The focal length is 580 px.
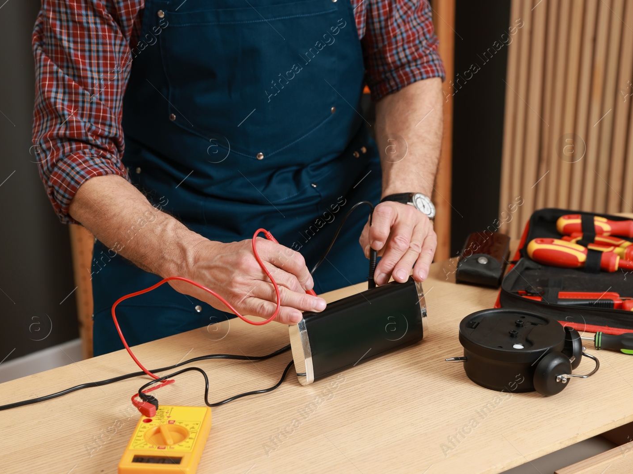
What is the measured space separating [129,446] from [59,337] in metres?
1.79

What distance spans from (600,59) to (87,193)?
182 cm

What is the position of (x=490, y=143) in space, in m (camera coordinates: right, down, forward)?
(0.77, -0.42, 2.59)

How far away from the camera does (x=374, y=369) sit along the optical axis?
0.84 metres

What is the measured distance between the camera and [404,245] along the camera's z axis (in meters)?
0.99

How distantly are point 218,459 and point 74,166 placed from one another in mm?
640

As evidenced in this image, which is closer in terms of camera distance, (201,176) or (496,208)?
(201,176)

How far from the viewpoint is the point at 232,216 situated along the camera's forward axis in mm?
1235

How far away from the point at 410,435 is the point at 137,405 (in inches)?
13.1

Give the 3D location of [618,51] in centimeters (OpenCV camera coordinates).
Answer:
(103, -64, 200)

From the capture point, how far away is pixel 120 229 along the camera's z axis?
1.02 m

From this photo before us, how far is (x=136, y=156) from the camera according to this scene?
50.4 inches

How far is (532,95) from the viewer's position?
231 cm

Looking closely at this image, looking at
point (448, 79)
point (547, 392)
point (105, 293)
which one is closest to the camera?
point (547, 392)

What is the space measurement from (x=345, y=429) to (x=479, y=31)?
2203 millimetres

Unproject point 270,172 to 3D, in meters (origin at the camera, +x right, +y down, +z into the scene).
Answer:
(-0.10, -0.14, 1.26)

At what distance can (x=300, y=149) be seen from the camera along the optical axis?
4.17 feet

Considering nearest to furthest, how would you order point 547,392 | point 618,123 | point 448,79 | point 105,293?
point 547,392 → point 105,293 → point 618,123 → point 448,79

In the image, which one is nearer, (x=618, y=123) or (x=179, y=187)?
(x=179, y=187)

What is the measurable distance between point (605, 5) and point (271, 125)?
4.77 feet

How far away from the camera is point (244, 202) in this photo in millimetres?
1259

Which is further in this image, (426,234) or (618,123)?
(618,123)

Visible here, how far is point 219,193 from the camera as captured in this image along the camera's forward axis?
1.23m
